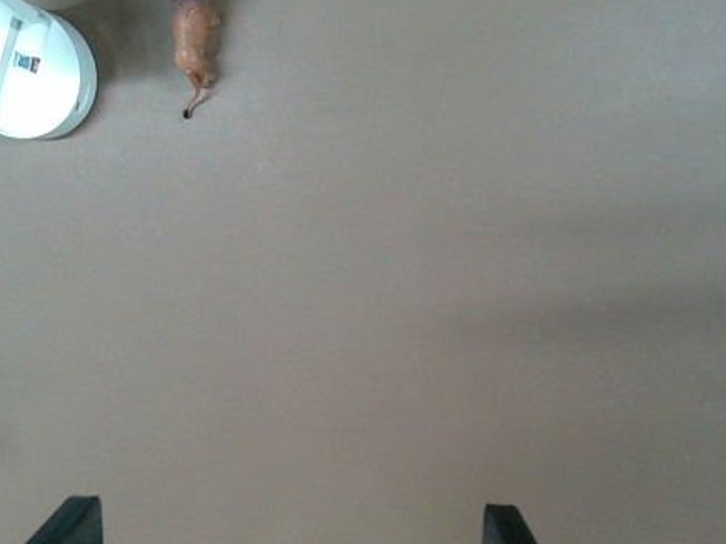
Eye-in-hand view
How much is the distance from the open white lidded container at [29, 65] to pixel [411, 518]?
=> 58.2 centimeters
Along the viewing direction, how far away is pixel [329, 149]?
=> 61.3 centimeters
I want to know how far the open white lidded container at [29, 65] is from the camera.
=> 57.9 centimeters
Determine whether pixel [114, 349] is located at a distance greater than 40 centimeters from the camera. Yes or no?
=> yes
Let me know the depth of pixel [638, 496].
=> 67.4 centimeters
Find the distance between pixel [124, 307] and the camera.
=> 64.3 centimeters
